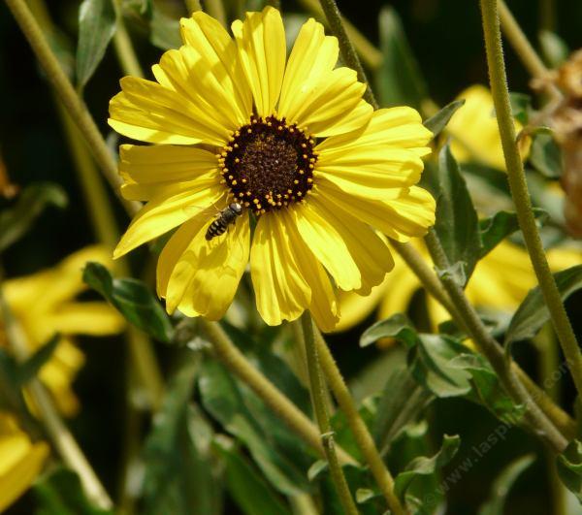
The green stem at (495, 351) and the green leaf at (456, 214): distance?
about 2.4 cm
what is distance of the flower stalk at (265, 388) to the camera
about 28.6 cm
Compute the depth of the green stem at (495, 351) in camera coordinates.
about 27.7 cm
